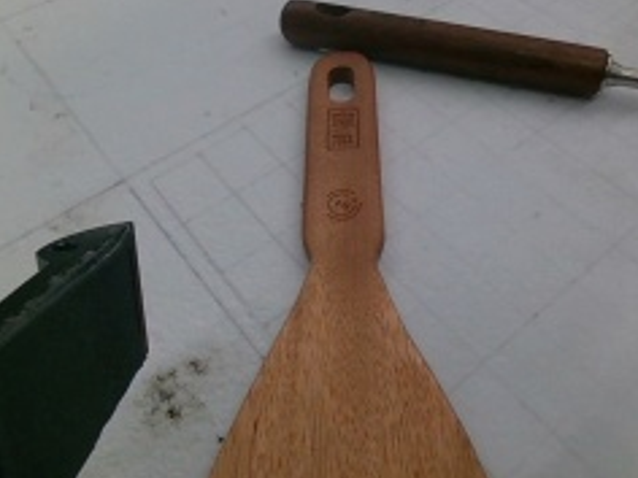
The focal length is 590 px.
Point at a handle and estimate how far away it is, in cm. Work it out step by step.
Position in the image: (517, 60)
Opposite edges: (283, 21), (603, 75)
Span in the image = √((603 − 283)² + (75 − 21)²) = 325 px
Physical span ≈ 12.4 cm
Depth = focal length × physical span / span in the image = 590 × 12.4 / 325 = 22.5 cm
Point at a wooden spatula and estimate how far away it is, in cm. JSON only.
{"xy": [344, 463], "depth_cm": 13.7}
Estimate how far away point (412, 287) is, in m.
0.172
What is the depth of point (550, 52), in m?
0.214
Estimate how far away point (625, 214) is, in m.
0.186
